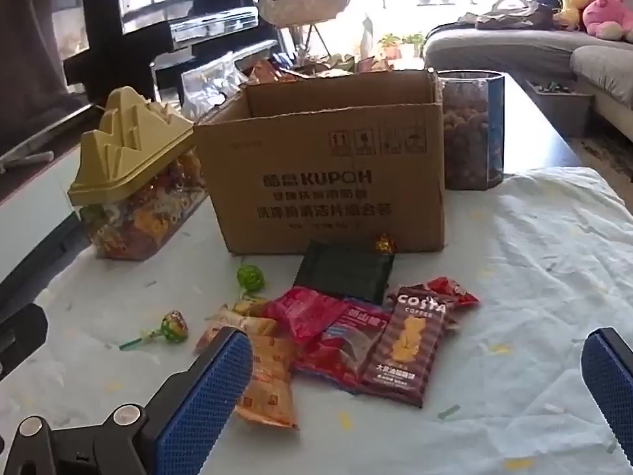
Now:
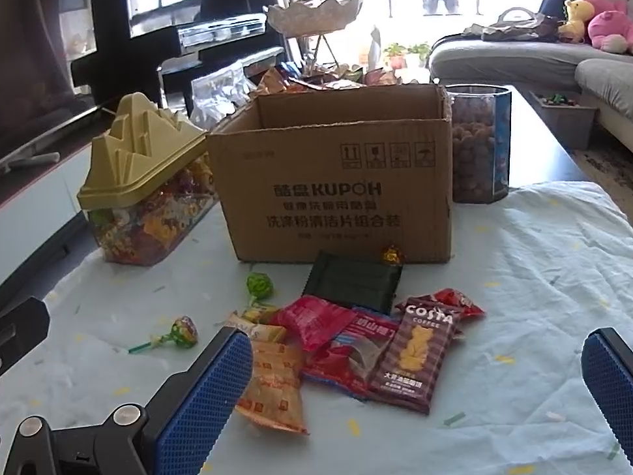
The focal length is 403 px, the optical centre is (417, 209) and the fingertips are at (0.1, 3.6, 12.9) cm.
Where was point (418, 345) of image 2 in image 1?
[411, 336]
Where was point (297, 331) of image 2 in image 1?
[287, 323]
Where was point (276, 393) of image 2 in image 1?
[266, 387]
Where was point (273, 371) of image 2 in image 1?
[262, 365]
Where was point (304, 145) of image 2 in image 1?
[293, 133]
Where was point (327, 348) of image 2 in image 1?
[318, 340]
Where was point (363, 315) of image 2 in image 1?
[355, 306]
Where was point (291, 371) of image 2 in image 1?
[281, 365]
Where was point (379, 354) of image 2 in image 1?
[370, 346]
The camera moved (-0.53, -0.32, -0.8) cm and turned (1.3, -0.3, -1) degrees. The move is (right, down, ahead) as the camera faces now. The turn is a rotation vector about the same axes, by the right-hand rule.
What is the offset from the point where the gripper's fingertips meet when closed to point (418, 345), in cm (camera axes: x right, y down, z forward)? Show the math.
Same point in image 1: (411, 336)
Lens distortion: small
With the camera's turn undone = (411, 336) rotated by (-1.3, 0.3, 1) degrees = (411, 346)
Parallax in x = 411 - 418 = -7 px, too small to triangulate
Estimated depth ≈ 27.8 cm
Right of the camera ≈ 0.1 cm
Down from the camera ≈ 9.7 cm
From the fingertips = (right, down, depth) - fingertips = (0.1, 9.7, 27.8) - (0.1, 3.6, 12.9) = (0.0, 6.1, 14.9) cm
Would closing now pinch that exact spot? no
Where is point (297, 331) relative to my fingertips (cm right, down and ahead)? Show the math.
Same point in image 1: (287, 323)
Lens distortion: small
With the camera's turn undone = (287, 323) rotated by (-1.3, 0.3, 1) degrees = (286, 330)
Parallax in x = 286 - 297 = -11 px
Pixels from centre = 286 - 417 = -131 px
Depth = (focal length · move right - pixels from centre · move ahead) / parallax = (403 · (-0.53) - (-131) · (-0.8)) / (-11) = (-213.59 - 104.8) / (-11) = -318.39 / (-11) = 28.9 cm
Right of the camera ≈ -9.2 cm
Down from the camera ≈ 9.3 cm
From the fingertips = (right, down, depth) - fingertips = (-9.2, 9.3, 28.9) - (0.1, 3.6, 12.9) = (-9.3, 5.7, 16.0) cm
Would closing now pinch that exact spot? no
